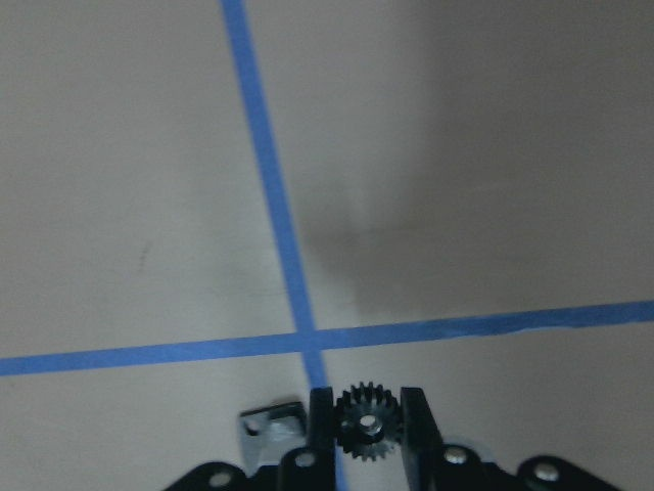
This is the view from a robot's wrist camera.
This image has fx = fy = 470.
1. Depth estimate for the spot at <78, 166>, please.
About 22.1 cm
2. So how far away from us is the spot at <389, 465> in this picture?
About 12.3 cm
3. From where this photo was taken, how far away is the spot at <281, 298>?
About 22.5 cm
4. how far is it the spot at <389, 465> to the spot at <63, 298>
About 19.0 cm
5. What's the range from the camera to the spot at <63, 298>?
About 23.7 cm
